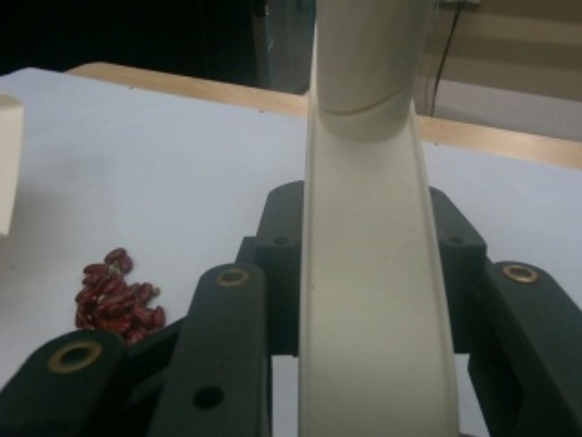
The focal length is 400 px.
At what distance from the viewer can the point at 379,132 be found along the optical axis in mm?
91

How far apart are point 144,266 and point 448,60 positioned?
1.399 m

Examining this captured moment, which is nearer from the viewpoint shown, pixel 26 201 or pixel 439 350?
pixel 439 350

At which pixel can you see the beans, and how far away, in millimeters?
(117, 299), 253 millimeters

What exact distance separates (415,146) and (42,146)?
44.1 cm

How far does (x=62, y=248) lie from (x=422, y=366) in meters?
0.301

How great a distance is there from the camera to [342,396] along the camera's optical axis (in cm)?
6.2

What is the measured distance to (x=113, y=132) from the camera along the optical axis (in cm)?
44.2

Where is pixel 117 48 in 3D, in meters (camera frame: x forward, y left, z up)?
(1.116, 0.470, 0.464)

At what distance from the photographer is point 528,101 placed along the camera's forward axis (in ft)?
4.439

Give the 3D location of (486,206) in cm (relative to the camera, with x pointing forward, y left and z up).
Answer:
(30.9, -15.9, 1.0)

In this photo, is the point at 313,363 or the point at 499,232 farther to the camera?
the point at 499,232

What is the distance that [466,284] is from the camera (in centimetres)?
7.9

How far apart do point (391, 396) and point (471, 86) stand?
155.9cm

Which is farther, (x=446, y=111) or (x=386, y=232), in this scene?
(x=446, y=111)

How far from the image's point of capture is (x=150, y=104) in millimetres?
495

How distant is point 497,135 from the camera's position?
1.407 ft

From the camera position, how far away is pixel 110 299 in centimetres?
25.3
